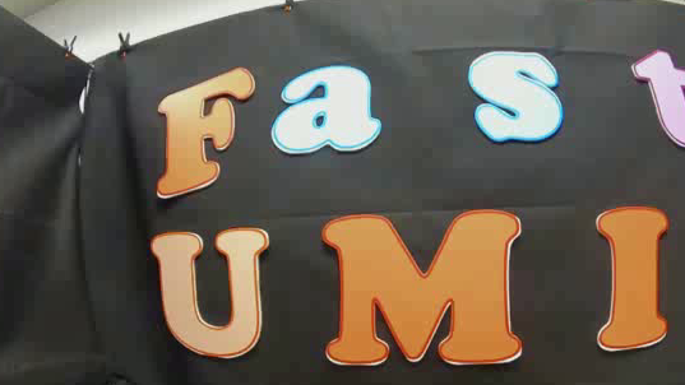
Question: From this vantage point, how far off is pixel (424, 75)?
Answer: ~81.8 cm

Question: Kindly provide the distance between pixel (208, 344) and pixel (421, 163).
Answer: ~59.6 cm

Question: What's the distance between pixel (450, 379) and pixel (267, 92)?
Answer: ~78.1 cm

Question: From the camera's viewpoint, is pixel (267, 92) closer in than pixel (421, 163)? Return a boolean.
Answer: false

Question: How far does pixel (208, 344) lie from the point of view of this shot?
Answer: ~75.4 cm

